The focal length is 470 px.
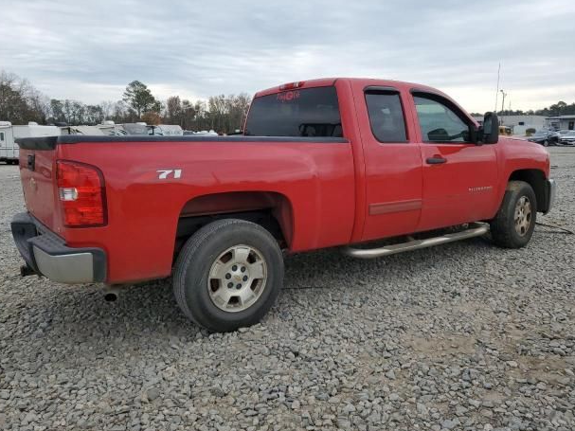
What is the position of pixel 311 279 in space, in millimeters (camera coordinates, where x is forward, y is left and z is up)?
(4738, -237, -644)

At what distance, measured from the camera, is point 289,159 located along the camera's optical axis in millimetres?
3634

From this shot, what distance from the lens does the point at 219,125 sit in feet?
262

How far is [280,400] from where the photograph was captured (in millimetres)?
2722

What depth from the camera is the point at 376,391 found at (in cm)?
278

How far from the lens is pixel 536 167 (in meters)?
5.84

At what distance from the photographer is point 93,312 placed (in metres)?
3.97

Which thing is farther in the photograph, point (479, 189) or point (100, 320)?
point (479, 189)

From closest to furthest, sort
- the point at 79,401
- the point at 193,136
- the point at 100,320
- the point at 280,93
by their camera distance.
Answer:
the point at 79,401
the point at 193,136
the point at 100,320
the point at 280,93

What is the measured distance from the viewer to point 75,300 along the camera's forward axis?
4.20 metres

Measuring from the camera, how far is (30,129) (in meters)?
26.7

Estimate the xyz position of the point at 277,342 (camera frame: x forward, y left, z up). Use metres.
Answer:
(3.41, 0.07, -0.91)

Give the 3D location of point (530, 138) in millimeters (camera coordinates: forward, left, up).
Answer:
(40945, -21144, 6666)

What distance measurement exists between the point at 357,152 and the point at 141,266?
198 centimetres

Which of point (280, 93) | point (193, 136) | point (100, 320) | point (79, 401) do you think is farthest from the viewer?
point (280, 93)

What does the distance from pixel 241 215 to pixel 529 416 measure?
2461mm

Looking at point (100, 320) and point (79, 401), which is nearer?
point (79, 401)

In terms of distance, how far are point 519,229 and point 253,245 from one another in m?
3.80

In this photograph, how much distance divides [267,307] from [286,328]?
0.71ft

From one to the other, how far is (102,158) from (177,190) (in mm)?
502

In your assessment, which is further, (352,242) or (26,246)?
(352,242)

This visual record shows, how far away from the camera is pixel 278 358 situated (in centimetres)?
319

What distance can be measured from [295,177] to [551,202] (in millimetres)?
4240
